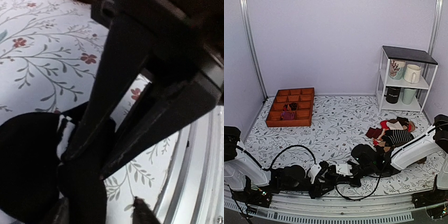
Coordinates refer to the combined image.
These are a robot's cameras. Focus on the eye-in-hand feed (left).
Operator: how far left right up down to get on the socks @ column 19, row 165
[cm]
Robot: left 4.8 centimetres; up 1.8 centimetres
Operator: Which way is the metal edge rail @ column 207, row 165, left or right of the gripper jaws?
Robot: right
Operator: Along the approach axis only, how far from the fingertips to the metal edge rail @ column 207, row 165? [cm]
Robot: 6.4 centimetres
